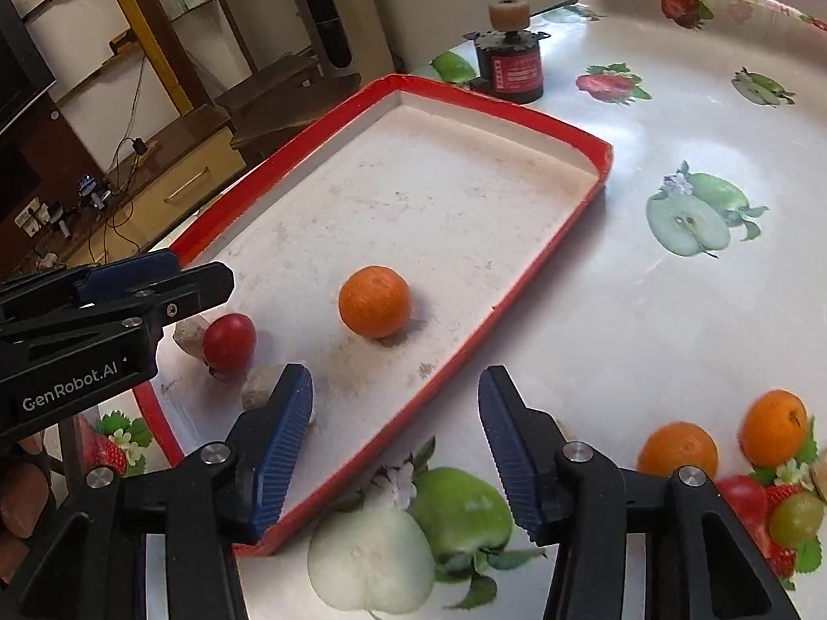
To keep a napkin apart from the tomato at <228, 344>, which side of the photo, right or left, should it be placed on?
right
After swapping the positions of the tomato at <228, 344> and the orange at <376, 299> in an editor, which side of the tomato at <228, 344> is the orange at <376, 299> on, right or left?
left
